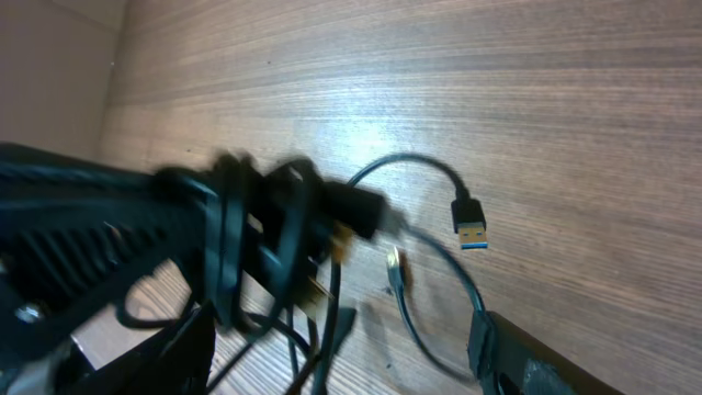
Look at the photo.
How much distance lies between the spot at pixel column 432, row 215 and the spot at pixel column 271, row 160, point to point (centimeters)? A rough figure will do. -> 22 centimeters
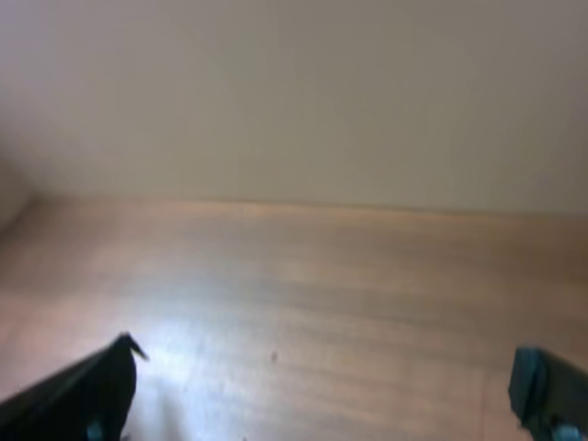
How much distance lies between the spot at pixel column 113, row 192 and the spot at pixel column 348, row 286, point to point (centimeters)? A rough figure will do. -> 65 centimeters
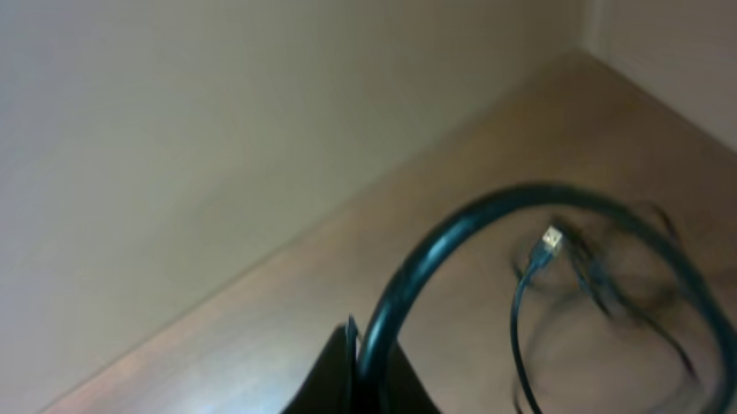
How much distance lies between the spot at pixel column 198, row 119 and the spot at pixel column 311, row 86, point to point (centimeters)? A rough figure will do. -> 13 centimeters
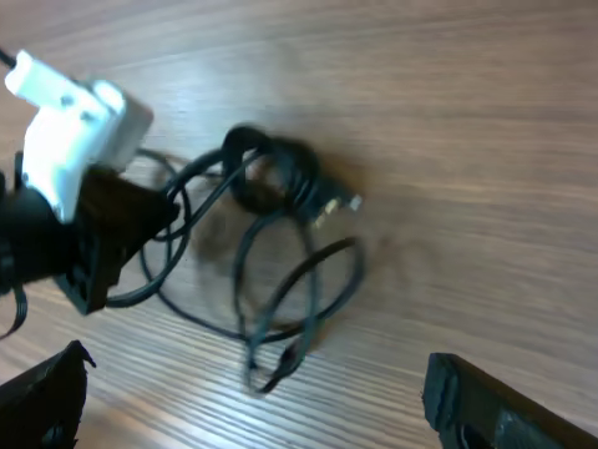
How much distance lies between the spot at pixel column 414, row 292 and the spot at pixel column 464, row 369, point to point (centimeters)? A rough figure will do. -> 20 centimeters
